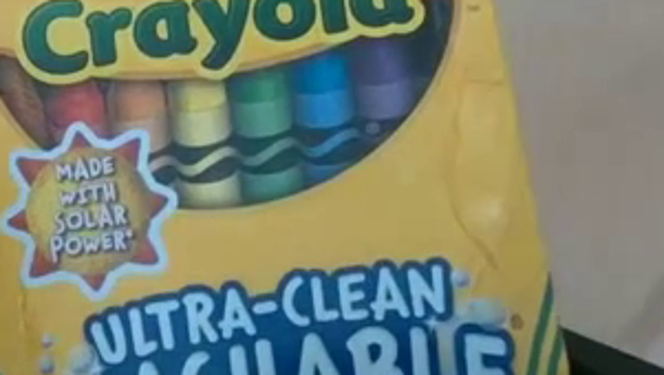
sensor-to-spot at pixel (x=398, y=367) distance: 0.082m.
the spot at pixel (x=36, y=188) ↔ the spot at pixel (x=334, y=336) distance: 0.039m.
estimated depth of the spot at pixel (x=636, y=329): 0.162m.
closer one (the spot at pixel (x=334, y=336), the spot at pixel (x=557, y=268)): The spot at pixel (x=334, y=336).
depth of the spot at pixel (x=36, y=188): 0.082m.
